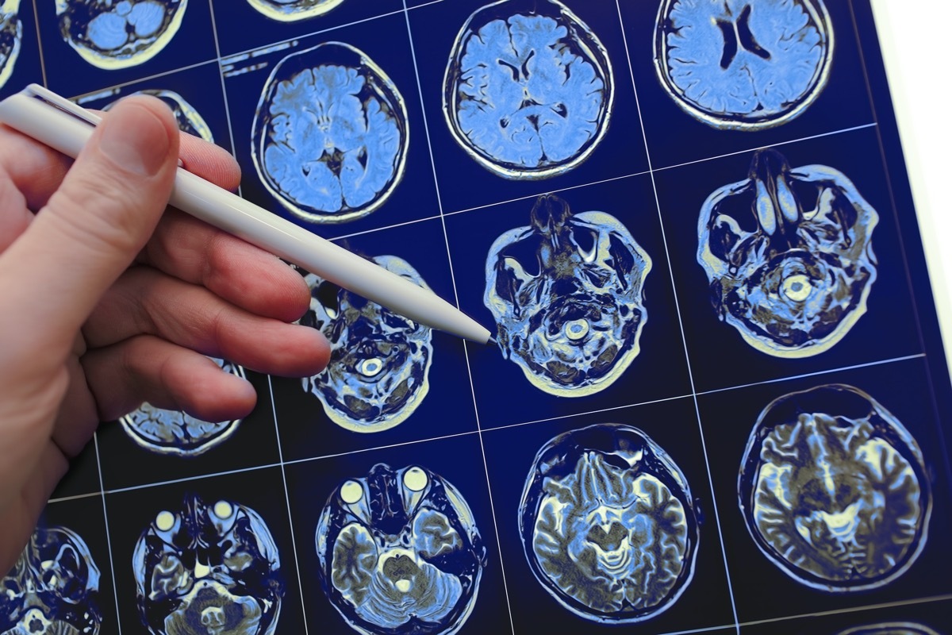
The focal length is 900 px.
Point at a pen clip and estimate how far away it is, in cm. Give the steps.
Position in the image: (67, 106)
Opposite edges: (24, 87), (182, 163)
Apparent size = sqrt((182 - 24)^2 + (163 - 87)^2) = 175 px
Real size ≈ 4.1 cm
Distance = focal length * real size / apparent size = 900 * 4.1 / 175 = 21.1 cm
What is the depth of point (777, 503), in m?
0.218
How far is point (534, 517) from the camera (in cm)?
22.5
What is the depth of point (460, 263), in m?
0.230
